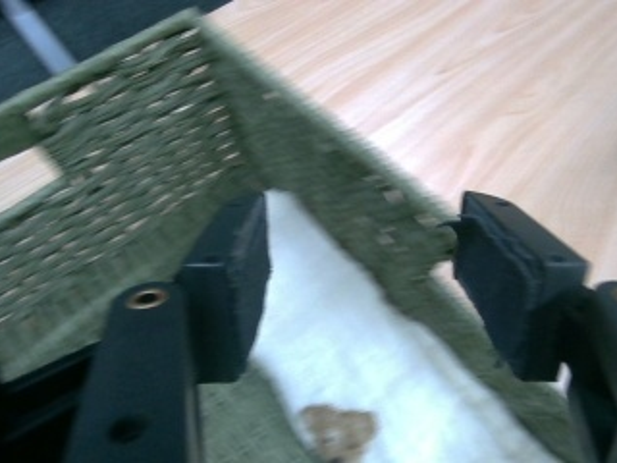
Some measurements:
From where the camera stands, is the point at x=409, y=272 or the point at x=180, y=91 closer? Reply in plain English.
The point at x=409, y=272 is nearer the lens.
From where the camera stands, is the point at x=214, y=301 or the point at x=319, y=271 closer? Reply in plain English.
The point at x=214, y=301 is nearer the lens.
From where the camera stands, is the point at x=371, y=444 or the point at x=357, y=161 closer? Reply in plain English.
The point at x=357, y=161 is nearer the lens.
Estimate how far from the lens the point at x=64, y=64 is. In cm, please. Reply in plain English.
The point at x=64, y=64 sits about 130.8 cm away.
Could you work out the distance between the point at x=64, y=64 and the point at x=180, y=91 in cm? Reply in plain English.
My estimate is 136.1 cm.
